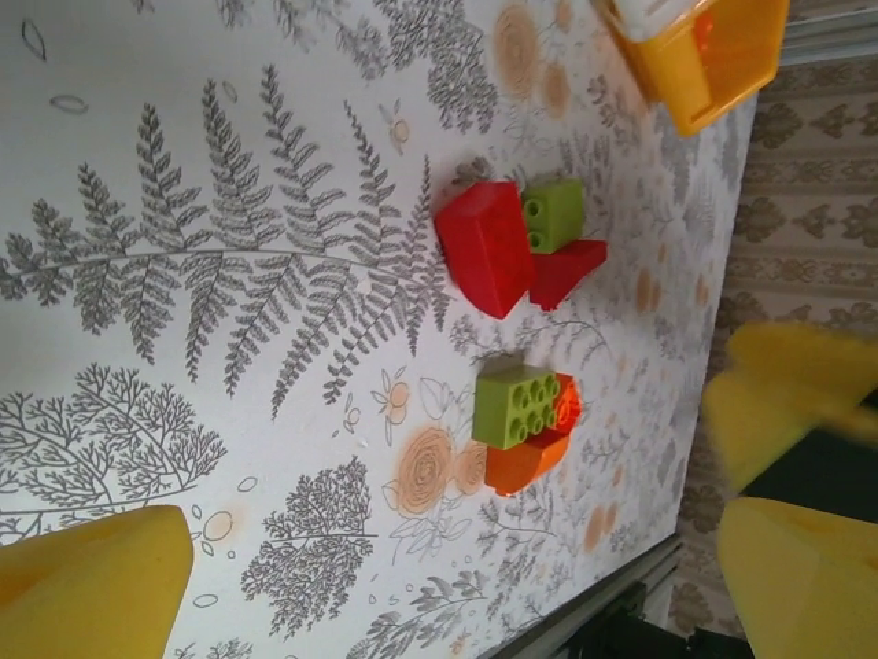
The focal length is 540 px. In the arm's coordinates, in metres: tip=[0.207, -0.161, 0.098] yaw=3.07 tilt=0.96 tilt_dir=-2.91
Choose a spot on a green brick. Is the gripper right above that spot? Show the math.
Green brick: at (515, 404)
Going straight down, the gripper lands at: (191, 421)
Error right in the picture ≈ 0.145 m
Error up in the picture ≈ -0.034 m (measured parallel to the ground, though from here the point appears above the landing spot)
Picture right, in the arm's axes = (cos(yaw), sin(yaw)) = (cos(3.07), sin(3.07)) = (-0.997, 0.072)
Picture up, in the arm's axes = (-sin(yaw), cos(yaw)) = (-0.072, -0.997)
Move = error right * picture right + error up * picture up = 0.145 * (-0.997, 0.072) + (-0.034) * (-0.072, -0.997) = (-0.142, 0.044) m
New position = tip + move = (0.207, -0.161) + (-0.142, 0.044) = (0.065, -0.117) m
Length of the move = sqrt((-0.142)^2 + 0.044^2) = 0.149 m
Lined up (within 0.02 m)? 0.149 >= 0.02, so no
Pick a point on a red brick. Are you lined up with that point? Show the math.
Red brick: at (483, 247)
Going straight down, the gripper lands at: (191, 421)
Error right in the picture ≈ 0.106 m
Error up in the picture ≈ 0.042 m
Picture right, in the arm's axes = (cos(yaw), sin(yaw)) = (cos(3.07), sin(3.07)) = (-0.997, 0.072)
Picture up, in the arm's axes = (-sin(yaw), cos(yaw)) = (-0.072, -0.997)
Move = error right * picture right + error up * picture up = 0.106 * (-0.997, 0.072) + 0.042 * (-0.072, -0.997) = (-0.109, -0.034) m
New position = tip + move = (0.207, -0.161) + (-0.109, -0.034) = (0.098, -0.195) m
Length of the move = sqrt((-0.109)^2 + (-0.034)^2) = 0.114 m
Lined up (within 0.02 m)? 0.114 >= 0.02, so no
